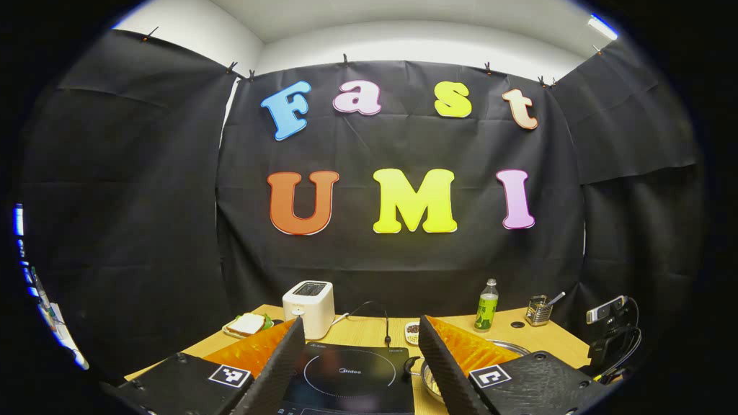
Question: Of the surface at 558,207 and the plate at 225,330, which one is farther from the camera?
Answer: surface at 558,207

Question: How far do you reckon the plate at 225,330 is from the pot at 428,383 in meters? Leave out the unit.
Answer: 0.560

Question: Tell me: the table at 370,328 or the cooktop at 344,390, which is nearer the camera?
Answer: cooktop

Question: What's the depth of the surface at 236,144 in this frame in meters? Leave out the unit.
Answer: 0.942

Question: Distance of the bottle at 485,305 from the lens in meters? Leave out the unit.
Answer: 0.560

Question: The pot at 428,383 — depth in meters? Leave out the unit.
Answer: 0.290

